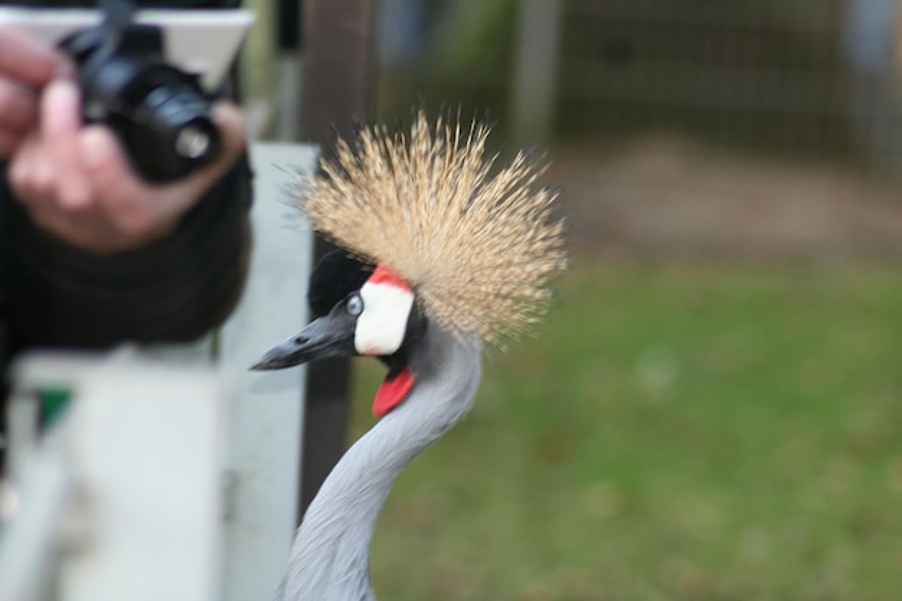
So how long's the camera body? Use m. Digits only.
0.11
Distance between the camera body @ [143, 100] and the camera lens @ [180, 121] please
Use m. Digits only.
0.04
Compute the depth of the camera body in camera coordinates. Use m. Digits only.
1.32
